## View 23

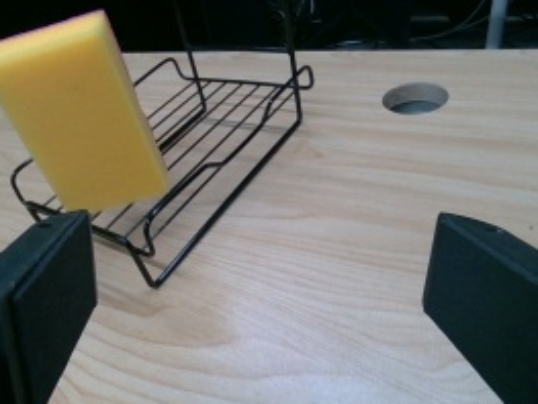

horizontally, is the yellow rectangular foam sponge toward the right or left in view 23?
Left.
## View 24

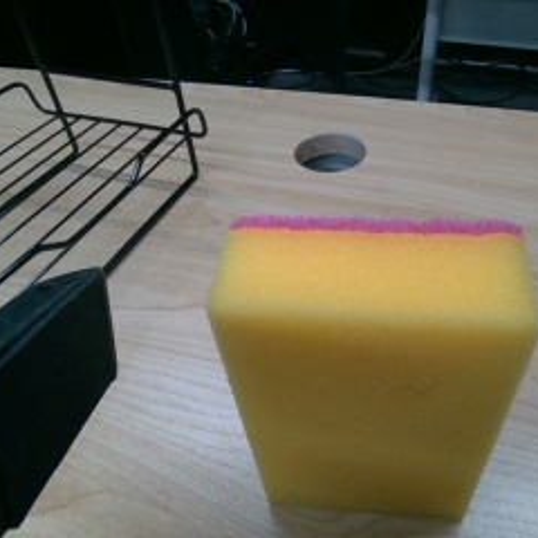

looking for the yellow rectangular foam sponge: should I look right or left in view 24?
Right.
